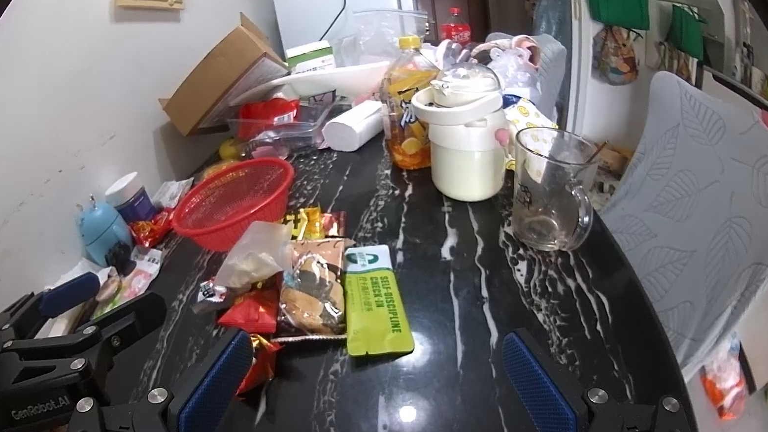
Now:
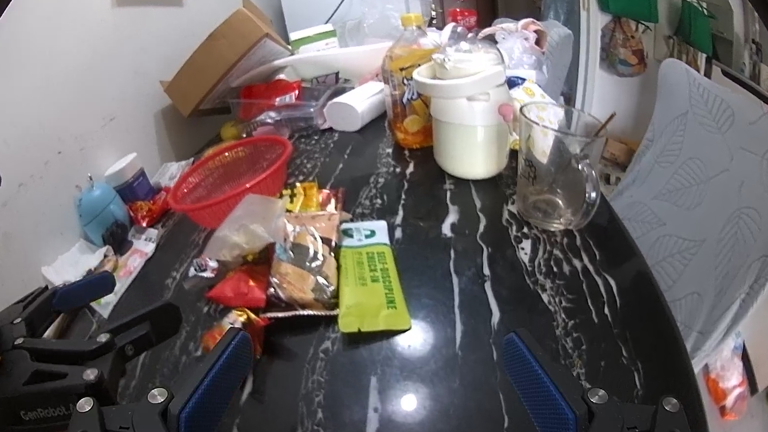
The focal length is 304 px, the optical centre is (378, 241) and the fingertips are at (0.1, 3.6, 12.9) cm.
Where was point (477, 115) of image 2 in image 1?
[474, 141]
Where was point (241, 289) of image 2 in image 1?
[251, 315]
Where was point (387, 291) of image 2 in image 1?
[391, 315]
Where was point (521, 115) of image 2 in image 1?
[517, 142]
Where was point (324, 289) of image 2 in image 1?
[332, 315]
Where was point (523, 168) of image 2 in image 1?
[519, 193]
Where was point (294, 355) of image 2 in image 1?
[303, 377]
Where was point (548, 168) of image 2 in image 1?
[543, 188]
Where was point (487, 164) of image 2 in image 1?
[484, 187]
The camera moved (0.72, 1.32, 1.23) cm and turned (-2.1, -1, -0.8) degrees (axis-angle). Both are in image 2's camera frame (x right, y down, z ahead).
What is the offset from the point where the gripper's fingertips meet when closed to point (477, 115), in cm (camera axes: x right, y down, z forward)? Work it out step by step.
Same point in image 1: (474, 141)
Lens distortion: too large to triangulate
Depth by eye ≈ 28.2 cm
Right of the camera ≈ 10.2 cm
Down from the camera ≈ -13.0 cm
From the fingertips = (right, down, depth) - fingertips = (10.2, -13.0, 28.2) - (0.1, 3.6, 12.9) = (10.1, -16.6, 15.3) cm
Would closing now pinch that exact spot? no
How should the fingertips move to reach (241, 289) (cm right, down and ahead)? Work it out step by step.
Same point in image 1: (251, 315)
Lens distortion: small
With the camera's turn undone = (251, 315) rotated by (2.1, 1, 0.8) degrees = (257, 301)
Disparity in x = 257 - 241 = 16 px
Pixels from centre = 257 - 378 = -121 px
Depth = (focal length · move right - pixels from centre · move ahead) / disparity = (304 · 0.72 - (-121) · 1.23) / 16 = (218.88 - (-148.83)) / 16 = 367.71 / 16 = 23.0 cm
Right of the camera ≈ -11.3 cm
Down from the camera ≈ 3.9 cm
From the fingertips = (right, down, depth) - fingertips = (-11.3, 3.9, 23.0) - (0.1, 3.6, 12.9) = (-11.4, 0.3, 10.1) cm
Would closing now pinch that exact spot? no
